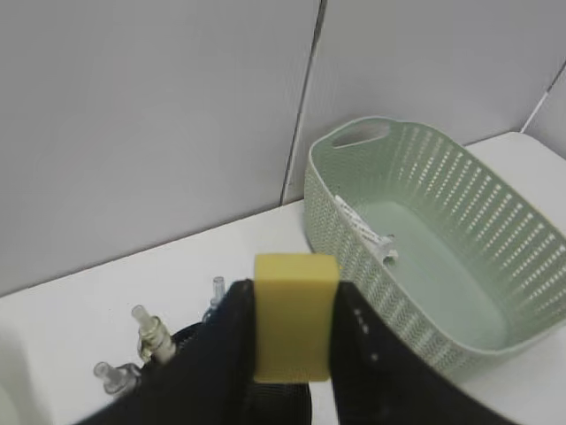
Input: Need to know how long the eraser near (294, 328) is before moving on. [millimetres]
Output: ~34 millimetres
